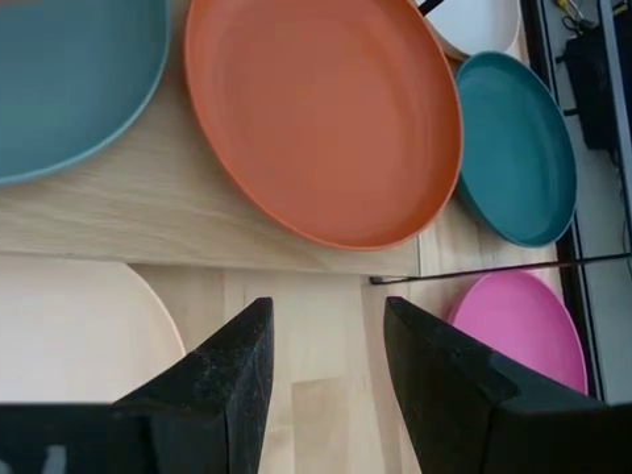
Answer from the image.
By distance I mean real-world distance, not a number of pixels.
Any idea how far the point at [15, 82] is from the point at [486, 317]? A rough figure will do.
0.39 m.
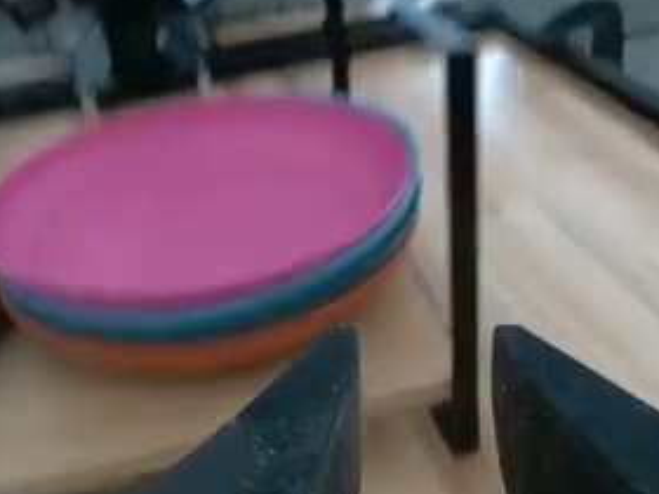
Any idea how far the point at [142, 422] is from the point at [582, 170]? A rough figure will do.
0.35 m.
